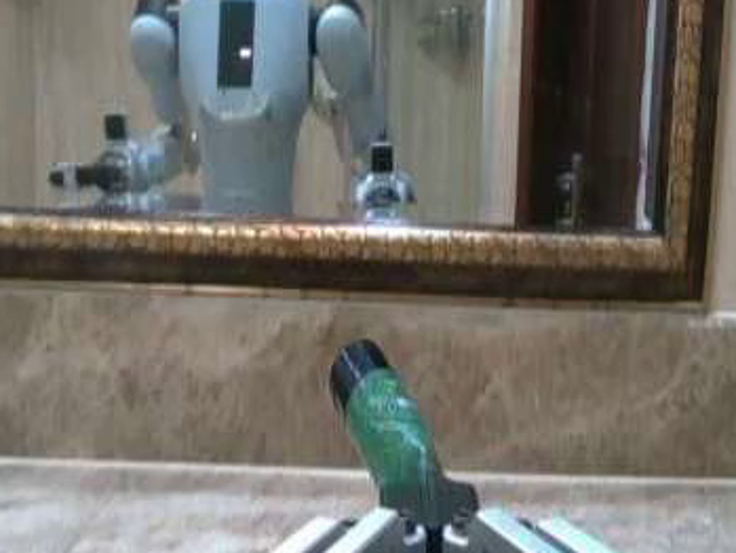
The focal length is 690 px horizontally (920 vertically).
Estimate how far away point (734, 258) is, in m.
0.654
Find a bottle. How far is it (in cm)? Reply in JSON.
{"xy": [391, 429], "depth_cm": 24.6}
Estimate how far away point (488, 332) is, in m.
0.647
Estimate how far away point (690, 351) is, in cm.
65.6
